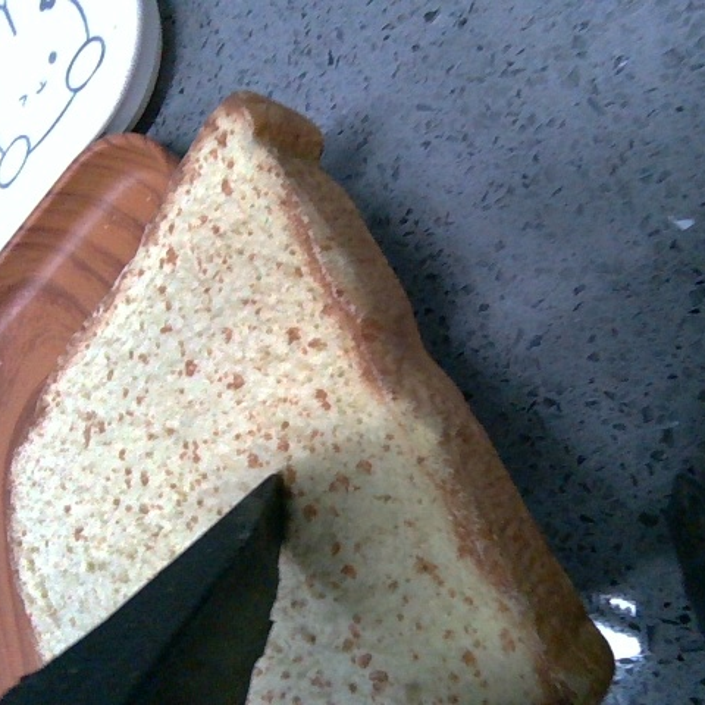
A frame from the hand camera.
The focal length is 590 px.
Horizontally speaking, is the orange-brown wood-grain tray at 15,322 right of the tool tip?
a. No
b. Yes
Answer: a. No
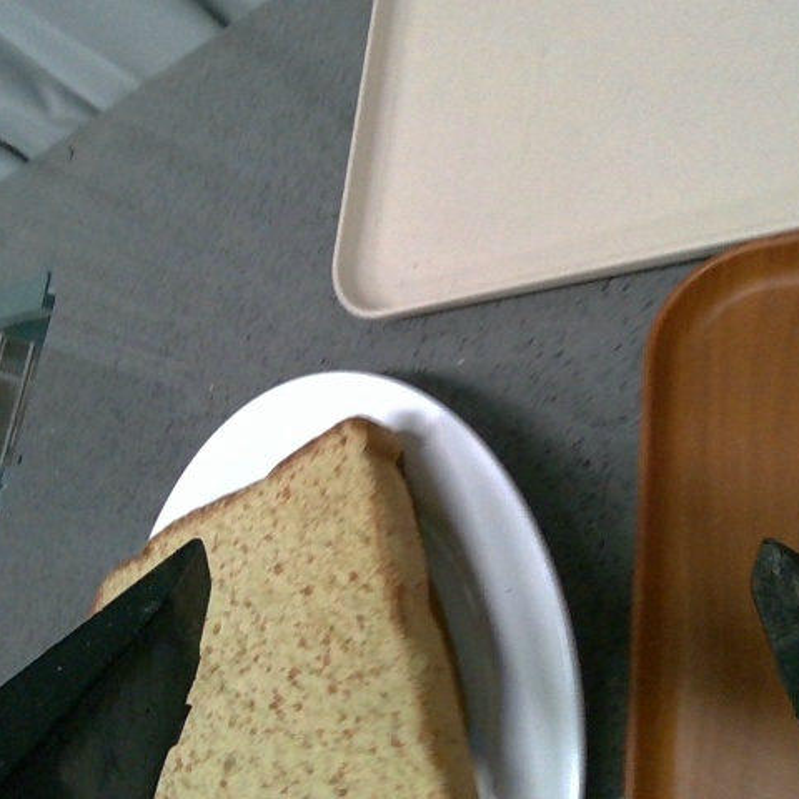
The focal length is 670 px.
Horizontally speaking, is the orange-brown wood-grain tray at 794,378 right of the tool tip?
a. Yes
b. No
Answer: a. Yes
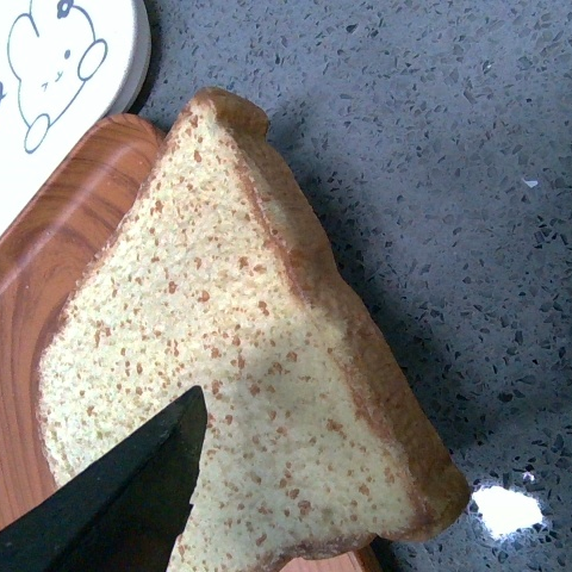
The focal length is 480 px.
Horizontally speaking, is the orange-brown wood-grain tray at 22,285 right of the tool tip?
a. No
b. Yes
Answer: a. No
